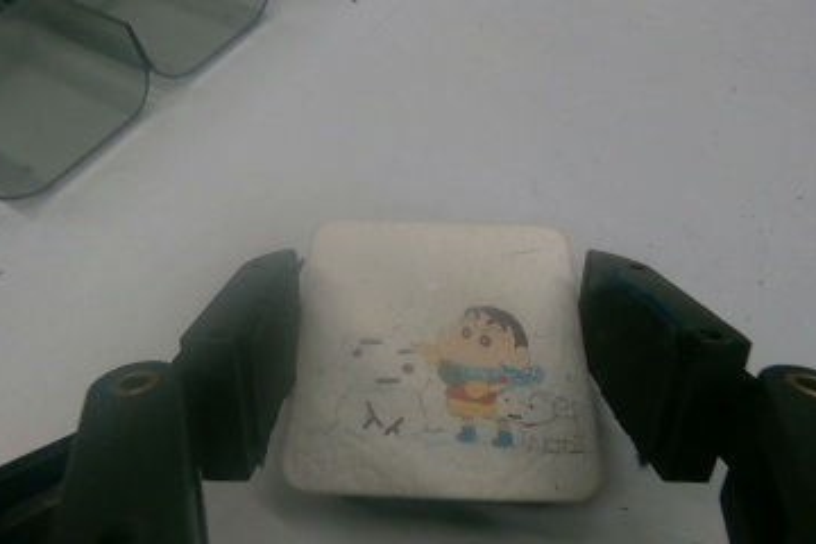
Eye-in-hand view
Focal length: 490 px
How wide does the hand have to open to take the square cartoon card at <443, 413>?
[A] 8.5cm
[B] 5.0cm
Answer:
[B] 5.0cm
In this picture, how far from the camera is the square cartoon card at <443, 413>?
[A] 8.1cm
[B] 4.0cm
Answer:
[A] 8.1cm
